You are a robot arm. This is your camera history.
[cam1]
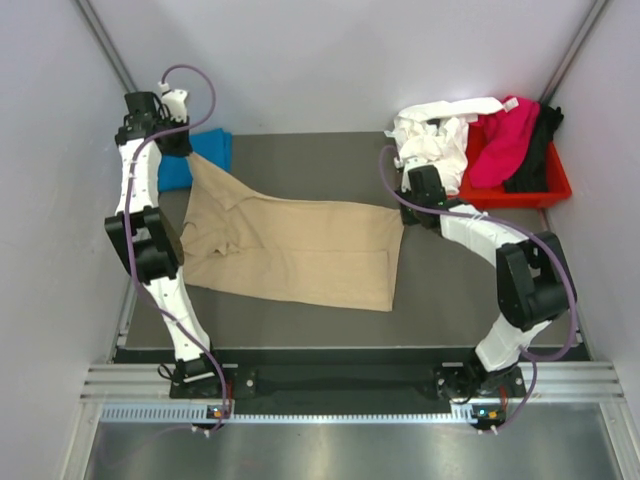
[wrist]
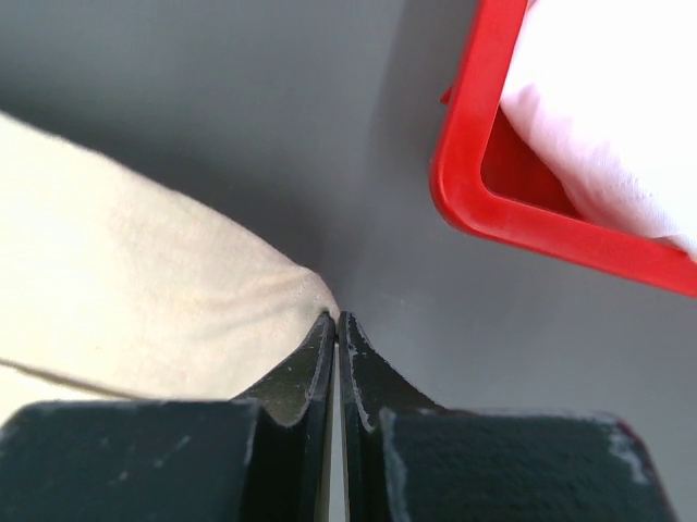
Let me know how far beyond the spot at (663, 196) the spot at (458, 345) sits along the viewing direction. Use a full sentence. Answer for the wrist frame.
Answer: The front-to-back separation from the spot at (663, 196) back to the spot at (458, 345) is 78 mm.
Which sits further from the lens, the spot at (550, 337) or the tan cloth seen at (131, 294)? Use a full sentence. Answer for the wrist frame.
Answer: Between the tan cloth seen at (131, 294) and the spot at (550, 337), the one lying at greater depth is the spot at (550, 337).
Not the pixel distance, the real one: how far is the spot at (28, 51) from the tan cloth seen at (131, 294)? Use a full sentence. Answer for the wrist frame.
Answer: Measured point to point, the spot at (28, 51) and the tan cloth seen at (131, 294) are 126 mm apart.
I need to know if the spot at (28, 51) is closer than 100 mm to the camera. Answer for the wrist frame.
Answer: No
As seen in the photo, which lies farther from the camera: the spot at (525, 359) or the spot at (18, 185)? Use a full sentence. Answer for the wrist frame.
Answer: Of the pair the spot at (525, 359) and the spot at (18, 185), the one farther out is the spot at (525, 359).
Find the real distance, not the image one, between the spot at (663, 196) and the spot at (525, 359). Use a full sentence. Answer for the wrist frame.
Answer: As the crow flies, the spot at (663, 196) to the spot at (525, 359) is 109 mm.
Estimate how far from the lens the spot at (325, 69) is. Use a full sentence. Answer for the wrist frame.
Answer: The spot at (325, 69) appears at a camera distance of 205 mm.
